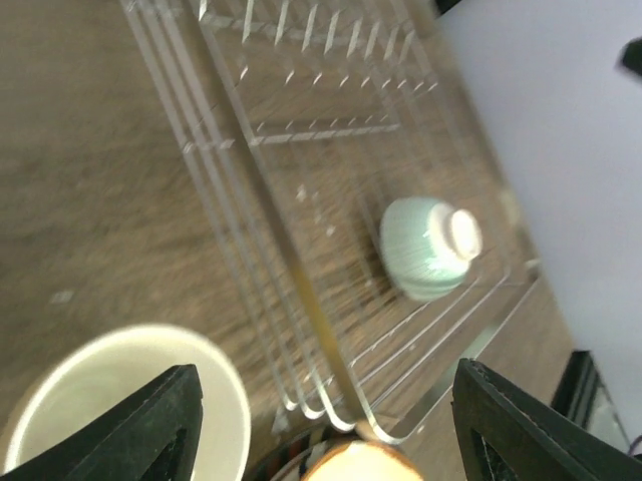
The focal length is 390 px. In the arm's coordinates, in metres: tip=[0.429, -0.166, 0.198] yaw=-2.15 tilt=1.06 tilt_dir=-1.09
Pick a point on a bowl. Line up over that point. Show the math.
Bowl: pixel (61, 413)
Where the gripper would land: (116, 409)
Error right in the picture: about -0.026 m
Error up in the picture: about -0.003 m
Picture right, in the arm's axes = (cos(yaw), sin(yaw)) = (cos(-2.15), sin(-2.15)) = (-0.547, -0.837)
Picture up, in the arm's axes = (-sin(yaw), cos(yaw)) = (0.837, -0.547)
Move = error right * picture right + error up * picture up = -0.026 * (-0.547, -0.837) + (-0.003) * (0.837, -0.547) = (0.012, 0.023) m
Target = tip + move = (0.429, -0.166) + (0.012, 0.023) = (0.441, -0.143) m
Distance to move = sqrt(0.012^2 + 0.023^2) = 0.026 m
Lined up already (within 0.02 m)? 0.026 >= 0.02, so no
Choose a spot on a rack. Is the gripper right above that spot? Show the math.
Rack: pixel (311, 115)
Where the gripper would land: (116, 409)
Error right in the picture: about 0.130 m
Error up in the picture: about 0.283 m
Picture right, in the arm's axes = (cos(yaw), sin(yaw)) = (cos(-2.15), sin(-2.15)) = (-0.547, -0.837)
Picture up, in the arm's axes = (-sin(yaw), cos(yaw)) = (0.837, -0.547)
Move = error right * picture right + error up * picture up = 0.130 * (-0.547, -0.837) + 0.283 * (0.837, -0.547) = (0.166, -0.264) m
Target = tip + move = (0.429, -0.166) + (0.166, -0.264) = (0.595, -0.430) m
Distance to move = sqrt(0.166^2 + (-0.264)^2) = 0.312 m
Lined up (within 0.02 m)? 0.312 >= 0.02, so no
